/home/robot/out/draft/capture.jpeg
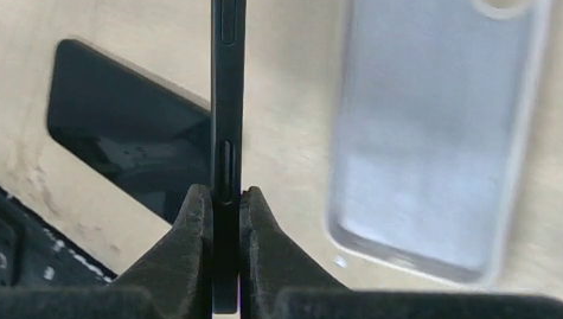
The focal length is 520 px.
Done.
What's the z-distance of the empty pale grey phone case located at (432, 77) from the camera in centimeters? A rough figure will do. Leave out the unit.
21
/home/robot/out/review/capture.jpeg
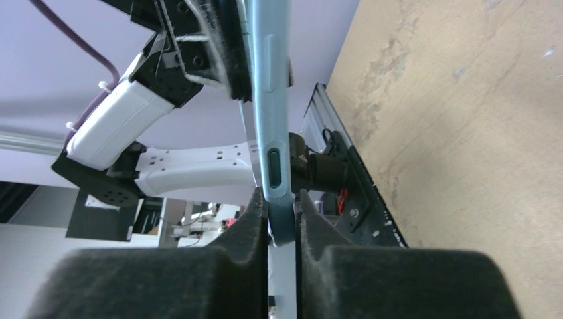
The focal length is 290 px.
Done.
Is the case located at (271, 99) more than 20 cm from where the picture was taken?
no
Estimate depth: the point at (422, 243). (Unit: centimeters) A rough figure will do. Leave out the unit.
32
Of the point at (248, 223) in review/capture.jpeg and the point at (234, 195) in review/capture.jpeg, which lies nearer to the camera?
point at (248, 223) in review/capture.jpeg
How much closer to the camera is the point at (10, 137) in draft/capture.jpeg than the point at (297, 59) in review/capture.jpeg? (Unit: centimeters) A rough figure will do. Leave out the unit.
29
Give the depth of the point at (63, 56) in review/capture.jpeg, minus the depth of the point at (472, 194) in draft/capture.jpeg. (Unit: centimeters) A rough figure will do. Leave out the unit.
37
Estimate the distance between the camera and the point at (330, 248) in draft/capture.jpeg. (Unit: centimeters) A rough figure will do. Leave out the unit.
26
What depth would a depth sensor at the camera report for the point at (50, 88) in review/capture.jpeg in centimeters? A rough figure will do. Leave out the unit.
63
